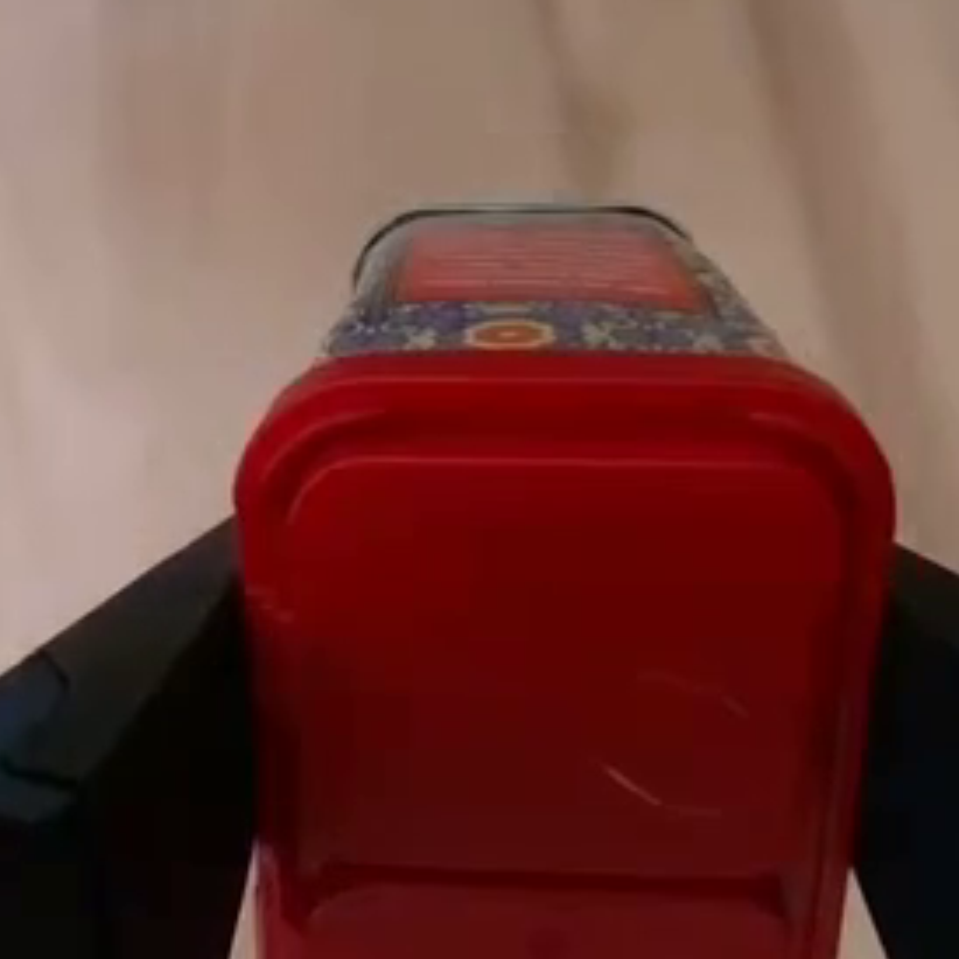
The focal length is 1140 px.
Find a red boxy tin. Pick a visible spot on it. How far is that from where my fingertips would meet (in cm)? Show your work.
Where the fingertips would meet: pixel (527, 581), depth: about 11.0 cm
Red boxy tin: pixel (565, 498), depth: about 7.8 cm
Forward = object depth - fingertip depth = 7.8 - 11.0 = -3.2 cm
Right of the fingertips: about 0.0 cm
Down from the fingertips: about -1.1 cm
Straight-line distance = sqrt(forward^2 + right^2 + down^2) = sqrt((-3.2)^2 + 0.0^2 + (-1.1)^2) = 3.4 cm
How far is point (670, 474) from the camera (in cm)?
7.7
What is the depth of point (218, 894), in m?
0.08
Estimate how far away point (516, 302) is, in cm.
9.7
